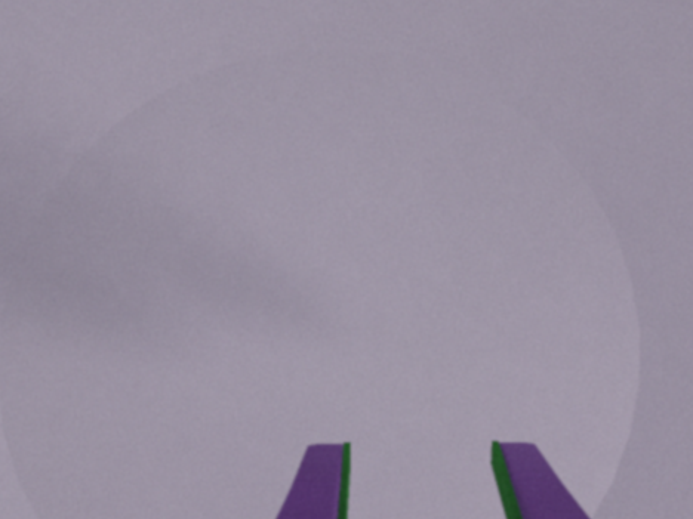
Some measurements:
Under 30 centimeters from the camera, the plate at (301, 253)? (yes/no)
yes

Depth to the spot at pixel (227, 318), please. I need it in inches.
5.6 inches

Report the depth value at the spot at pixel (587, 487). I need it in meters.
0.153 meters

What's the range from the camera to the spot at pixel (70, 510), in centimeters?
14.6 centimeters

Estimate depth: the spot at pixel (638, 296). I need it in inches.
5.8 inches

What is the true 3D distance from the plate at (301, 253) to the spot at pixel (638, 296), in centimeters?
7.5 centimeters

